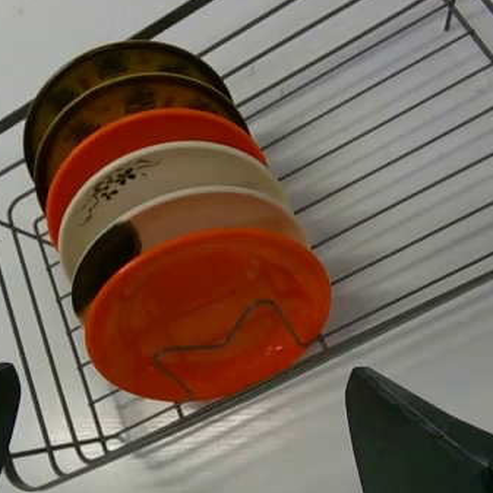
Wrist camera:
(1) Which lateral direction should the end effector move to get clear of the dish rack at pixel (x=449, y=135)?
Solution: left
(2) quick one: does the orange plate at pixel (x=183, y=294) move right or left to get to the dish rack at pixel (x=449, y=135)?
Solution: right
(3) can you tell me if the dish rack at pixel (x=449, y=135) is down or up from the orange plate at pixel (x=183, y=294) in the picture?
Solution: up
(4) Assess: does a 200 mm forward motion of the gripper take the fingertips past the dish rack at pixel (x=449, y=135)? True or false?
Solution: false
